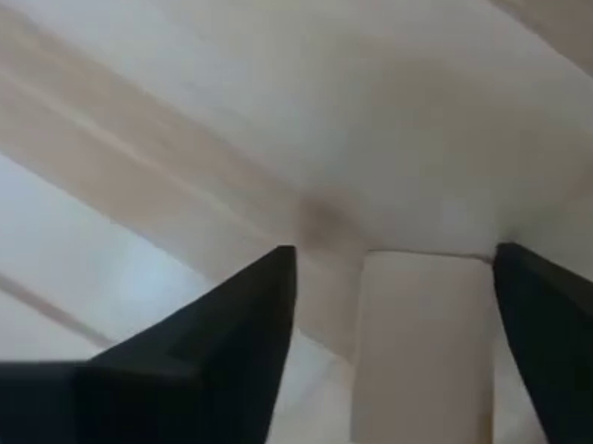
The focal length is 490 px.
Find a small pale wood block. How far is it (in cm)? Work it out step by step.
Pixel: (422, 403)
Opposite edges: (358, 348), (490, 355)
Size in pixels = √((490 − 358)² + (355 − 348)²) = 132 px
True size ≈ 2.8 cm
Distance = focal length × true size ÷ size in pixels = 490 × 2.8 ÷ 132 = 10.4 cm
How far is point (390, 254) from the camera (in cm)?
11.0
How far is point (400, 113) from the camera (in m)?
0.097
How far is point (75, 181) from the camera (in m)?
0.117
